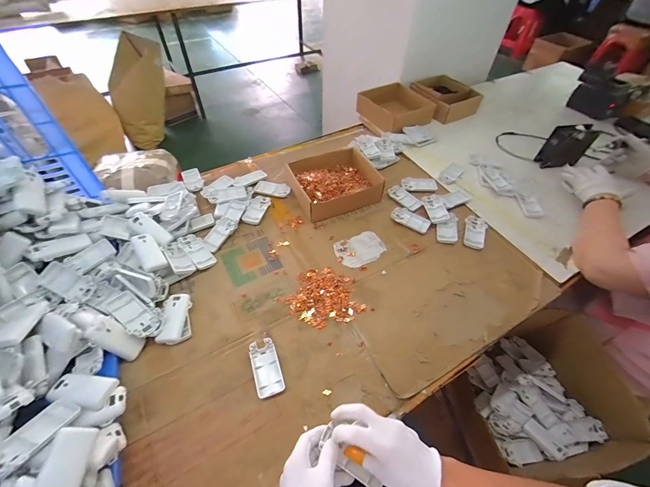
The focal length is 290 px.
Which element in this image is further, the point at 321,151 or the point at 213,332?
the point at 321,151

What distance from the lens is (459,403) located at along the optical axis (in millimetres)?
677

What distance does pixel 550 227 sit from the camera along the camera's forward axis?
68.9 cm

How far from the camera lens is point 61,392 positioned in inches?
16.82

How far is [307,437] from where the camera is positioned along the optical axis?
405 millimetres

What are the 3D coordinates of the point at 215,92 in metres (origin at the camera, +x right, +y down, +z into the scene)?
(-0.908, -1.256, 2.429)

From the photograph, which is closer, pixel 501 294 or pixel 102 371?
pixel 102 371

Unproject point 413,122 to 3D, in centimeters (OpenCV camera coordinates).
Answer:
(30.8, -42.1, 101.8)

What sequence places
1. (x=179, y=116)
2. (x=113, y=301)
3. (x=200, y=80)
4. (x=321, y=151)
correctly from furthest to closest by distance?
(x=200, y=80) > (x=179, y=116) > (x=321, y=151) > (x=113, y=301)

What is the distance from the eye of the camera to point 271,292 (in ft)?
1.986

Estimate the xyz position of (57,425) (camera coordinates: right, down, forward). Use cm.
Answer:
(-35.8, 24.4, 39.1)

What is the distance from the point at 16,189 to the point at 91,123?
1505 mm

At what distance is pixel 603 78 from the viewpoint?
973mm

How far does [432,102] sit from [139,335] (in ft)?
3.413

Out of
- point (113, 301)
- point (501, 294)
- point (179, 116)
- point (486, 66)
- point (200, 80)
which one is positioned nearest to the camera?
point (113, 301)

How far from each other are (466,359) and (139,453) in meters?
0.558

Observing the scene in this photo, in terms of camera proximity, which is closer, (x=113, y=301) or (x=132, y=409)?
(x=132, y=409)

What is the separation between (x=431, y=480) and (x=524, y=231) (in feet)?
1.901

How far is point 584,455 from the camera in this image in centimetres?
61.6

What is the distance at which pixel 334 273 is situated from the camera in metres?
0.636

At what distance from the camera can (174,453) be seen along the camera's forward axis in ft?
1.451

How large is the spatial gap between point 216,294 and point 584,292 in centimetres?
86.2

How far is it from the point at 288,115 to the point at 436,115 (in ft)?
5.305
